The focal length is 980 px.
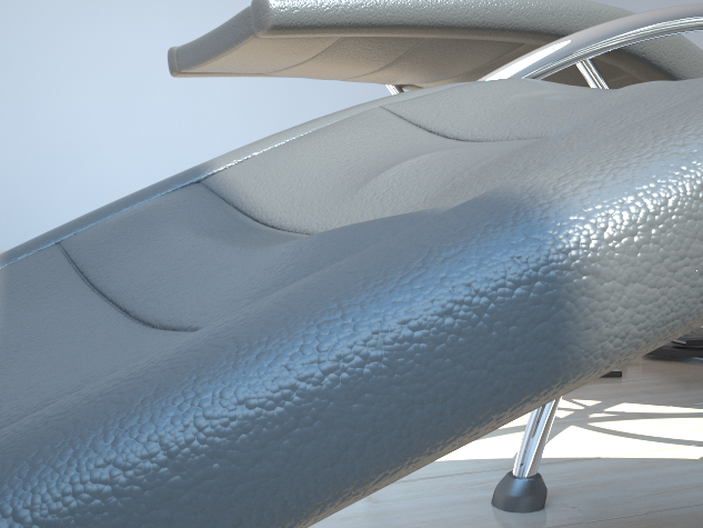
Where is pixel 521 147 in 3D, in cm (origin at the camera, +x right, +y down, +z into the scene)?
(9, -6, 50)

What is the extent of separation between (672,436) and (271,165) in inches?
48.2

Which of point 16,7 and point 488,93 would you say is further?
point 16,7

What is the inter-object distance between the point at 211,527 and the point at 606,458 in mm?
1452

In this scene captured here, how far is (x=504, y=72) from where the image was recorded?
1064mm

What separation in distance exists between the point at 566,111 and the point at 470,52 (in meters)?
0.85

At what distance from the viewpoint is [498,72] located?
107cm

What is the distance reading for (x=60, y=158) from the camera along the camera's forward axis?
5.76 meters

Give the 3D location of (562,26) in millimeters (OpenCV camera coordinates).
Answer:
(298, -336, 1383)

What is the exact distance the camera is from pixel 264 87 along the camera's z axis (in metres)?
6.19

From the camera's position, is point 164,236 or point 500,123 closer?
point 164,236

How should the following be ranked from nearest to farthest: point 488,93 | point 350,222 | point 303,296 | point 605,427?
1. point 303,296
2. point 350,222
3. point 488,93
4. point 605,427

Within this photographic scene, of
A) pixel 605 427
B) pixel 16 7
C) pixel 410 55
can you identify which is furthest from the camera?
pixel 16 7

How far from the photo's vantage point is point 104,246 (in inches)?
27.7

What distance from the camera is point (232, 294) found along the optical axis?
0.37 m

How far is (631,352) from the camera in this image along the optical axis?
0.29 meters

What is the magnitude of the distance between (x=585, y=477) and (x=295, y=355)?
1334 mm

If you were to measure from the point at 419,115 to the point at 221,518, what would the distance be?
0.61 meters

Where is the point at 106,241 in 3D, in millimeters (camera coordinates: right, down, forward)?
(-177, -16, 712)

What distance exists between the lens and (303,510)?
0.86 ft

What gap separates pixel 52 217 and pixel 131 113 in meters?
0.77

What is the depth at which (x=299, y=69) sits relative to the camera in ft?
5.25
